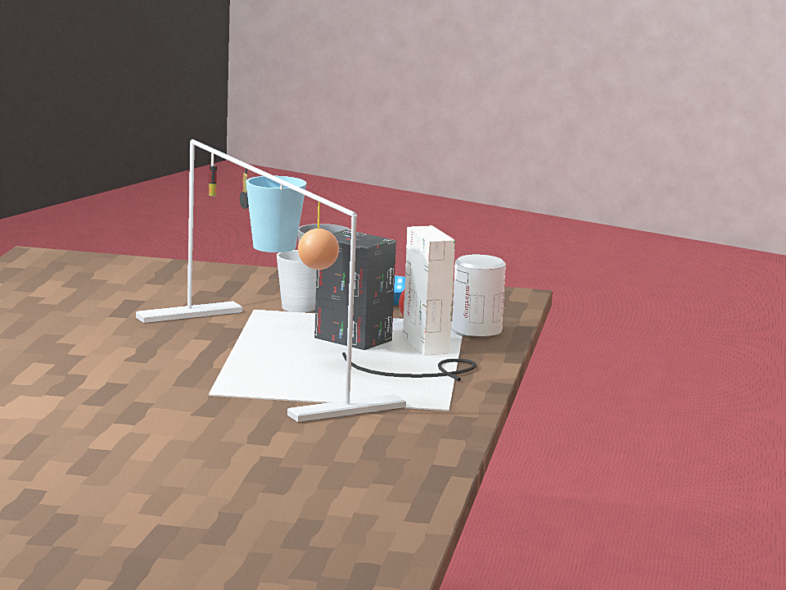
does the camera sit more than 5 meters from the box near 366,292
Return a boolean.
False
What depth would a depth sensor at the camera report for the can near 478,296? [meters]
3.25 meters.
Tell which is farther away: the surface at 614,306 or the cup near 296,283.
The surface at 614,306.
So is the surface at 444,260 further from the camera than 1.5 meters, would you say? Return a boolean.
True
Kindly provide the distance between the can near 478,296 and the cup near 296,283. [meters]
0.29 meters.
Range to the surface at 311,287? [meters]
3.36 meters.
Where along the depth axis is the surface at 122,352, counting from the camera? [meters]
3.13 meters.
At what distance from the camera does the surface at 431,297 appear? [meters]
3.15 meters.
